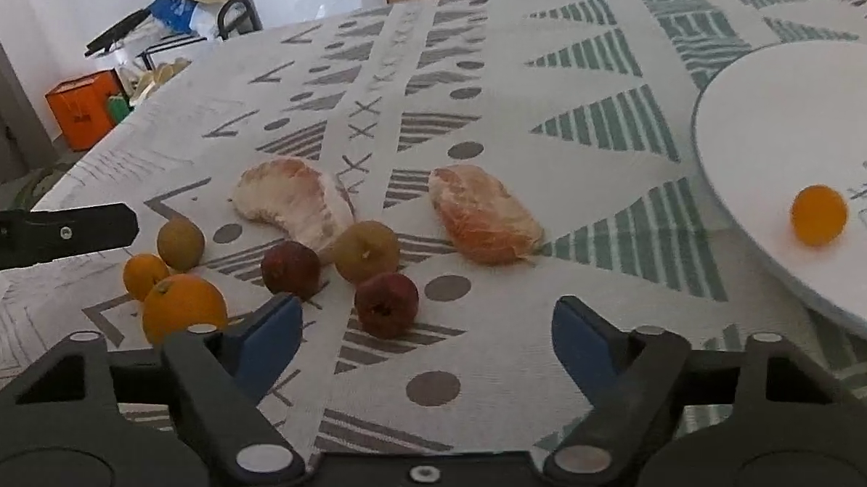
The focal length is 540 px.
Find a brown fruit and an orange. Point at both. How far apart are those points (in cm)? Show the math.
Brown fruit: pixel (367, 249), depth ≈ 21.8 cm
Orange: pixel (181, 301), depth ≈ 20.0 cm
Gap in the image plane ≈ 7.8 cm
Depth gap = 21.8 - 20.0 = 1.8 cm
Straight-line distance = √(gap in the image plane² + depth gap²) = √(7.8² + 1.8²) = 8.0 cm
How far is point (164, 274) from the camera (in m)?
0.243
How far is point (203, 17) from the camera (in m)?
1.686
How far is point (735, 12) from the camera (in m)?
0.356
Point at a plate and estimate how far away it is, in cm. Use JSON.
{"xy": [863, 121], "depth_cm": 21.3}
